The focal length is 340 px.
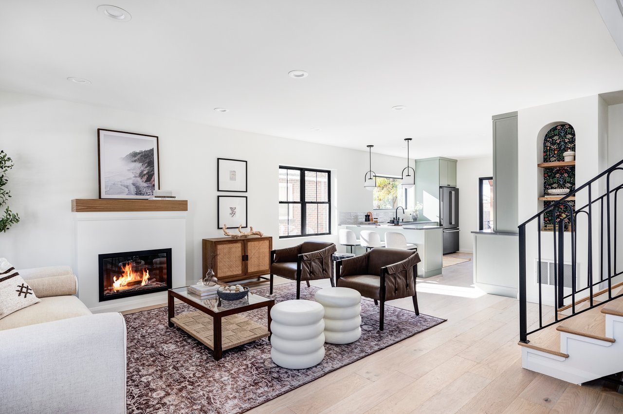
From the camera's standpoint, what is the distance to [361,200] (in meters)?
7.86

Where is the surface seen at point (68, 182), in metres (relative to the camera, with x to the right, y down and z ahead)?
(-2.94, -0.30, 4.16)

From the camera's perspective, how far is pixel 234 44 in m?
2.70

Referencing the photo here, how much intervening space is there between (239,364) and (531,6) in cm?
328

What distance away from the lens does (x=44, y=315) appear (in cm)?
258

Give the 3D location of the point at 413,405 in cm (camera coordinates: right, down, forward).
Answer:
(65, 127, 219)

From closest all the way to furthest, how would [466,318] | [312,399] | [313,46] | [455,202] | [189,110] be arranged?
[312,399], [313,46], [466,318], [189,110], [455,202]

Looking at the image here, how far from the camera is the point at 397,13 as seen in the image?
2266 mm

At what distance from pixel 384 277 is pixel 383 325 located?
20.9 inches

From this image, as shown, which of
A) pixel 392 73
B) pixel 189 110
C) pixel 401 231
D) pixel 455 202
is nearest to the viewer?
pixel 392 73

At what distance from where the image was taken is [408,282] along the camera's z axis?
3.71 m

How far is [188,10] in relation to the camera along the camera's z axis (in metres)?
2.23

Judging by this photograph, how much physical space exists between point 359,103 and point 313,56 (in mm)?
1460

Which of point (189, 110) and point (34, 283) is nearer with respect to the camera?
point (34, 283)

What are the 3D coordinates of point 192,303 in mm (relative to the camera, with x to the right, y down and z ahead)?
(-1094, 890, 3160)

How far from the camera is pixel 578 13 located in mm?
2279

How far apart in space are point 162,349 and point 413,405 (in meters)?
2.15

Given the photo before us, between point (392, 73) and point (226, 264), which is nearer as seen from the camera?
point (392, 73)

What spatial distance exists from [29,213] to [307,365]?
3591 millimetres

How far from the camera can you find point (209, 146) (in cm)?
541

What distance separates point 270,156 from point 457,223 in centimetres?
574

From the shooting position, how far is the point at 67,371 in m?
1.58

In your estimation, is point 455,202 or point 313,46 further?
point 455,202
